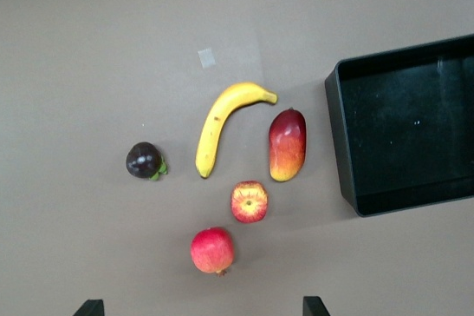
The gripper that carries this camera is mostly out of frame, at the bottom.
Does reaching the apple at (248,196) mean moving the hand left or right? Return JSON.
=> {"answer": "right"}
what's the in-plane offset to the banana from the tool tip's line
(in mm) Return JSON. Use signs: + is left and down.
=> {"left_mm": -36, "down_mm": -166}
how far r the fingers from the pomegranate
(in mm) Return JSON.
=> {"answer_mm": 404}
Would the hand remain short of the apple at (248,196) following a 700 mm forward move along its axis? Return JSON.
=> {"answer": false}
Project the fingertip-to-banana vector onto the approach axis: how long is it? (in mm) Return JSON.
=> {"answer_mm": 410}
